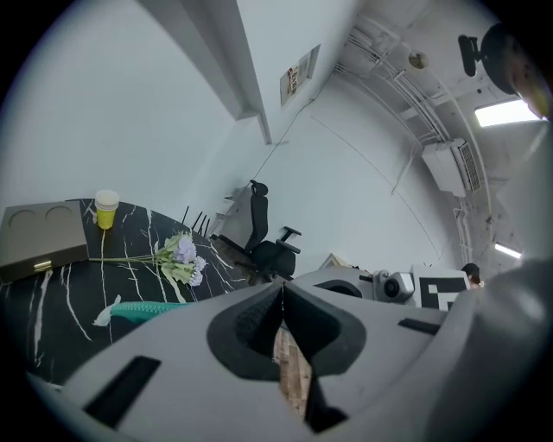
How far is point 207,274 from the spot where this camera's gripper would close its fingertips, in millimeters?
383

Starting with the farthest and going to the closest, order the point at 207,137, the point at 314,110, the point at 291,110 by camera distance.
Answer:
the point at 314,110 > the point at 291,110 > the point at 207,137

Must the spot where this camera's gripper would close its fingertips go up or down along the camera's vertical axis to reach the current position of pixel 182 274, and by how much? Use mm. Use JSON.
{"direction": "down", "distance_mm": 94}

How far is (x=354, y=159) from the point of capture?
1.531 metres

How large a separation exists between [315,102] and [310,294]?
2.119 metres

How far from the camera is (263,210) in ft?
5.018

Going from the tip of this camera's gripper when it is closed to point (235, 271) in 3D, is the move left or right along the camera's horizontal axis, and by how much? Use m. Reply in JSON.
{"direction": "left", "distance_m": 0.178}

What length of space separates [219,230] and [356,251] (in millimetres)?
2051

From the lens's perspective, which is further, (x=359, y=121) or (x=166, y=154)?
(x=359, y=121)

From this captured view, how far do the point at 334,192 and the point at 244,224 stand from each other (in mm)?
1294

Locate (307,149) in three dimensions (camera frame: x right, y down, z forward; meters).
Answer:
(0.357, -0.877, 1.513)

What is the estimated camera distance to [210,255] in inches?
18.29

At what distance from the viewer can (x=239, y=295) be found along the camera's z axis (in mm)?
81

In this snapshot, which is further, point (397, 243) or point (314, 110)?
point (397, 243)

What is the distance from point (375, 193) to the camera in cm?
163.2

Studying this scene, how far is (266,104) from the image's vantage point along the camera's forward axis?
0.706 metres

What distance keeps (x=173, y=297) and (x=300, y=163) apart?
167.4cm

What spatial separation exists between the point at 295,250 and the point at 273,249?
41.4 cm

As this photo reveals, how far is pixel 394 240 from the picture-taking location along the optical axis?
1809mm

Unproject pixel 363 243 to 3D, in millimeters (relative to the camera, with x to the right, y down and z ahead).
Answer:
(1313, 387, 1806)

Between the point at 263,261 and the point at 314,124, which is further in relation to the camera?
the point at 314,124

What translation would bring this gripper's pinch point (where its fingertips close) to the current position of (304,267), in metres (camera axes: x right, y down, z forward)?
(0.381, 0.678, 1.778)

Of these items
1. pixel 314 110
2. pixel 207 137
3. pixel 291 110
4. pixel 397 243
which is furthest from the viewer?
pixel 397 243

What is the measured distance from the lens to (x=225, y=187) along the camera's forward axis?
3.923 ft

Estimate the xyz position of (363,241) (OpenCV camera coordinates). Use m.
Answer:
(1.304, 0.344, 1.796)

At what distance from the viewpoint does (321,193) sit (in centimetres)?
163.4

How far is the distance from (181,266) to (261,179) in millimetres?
1463
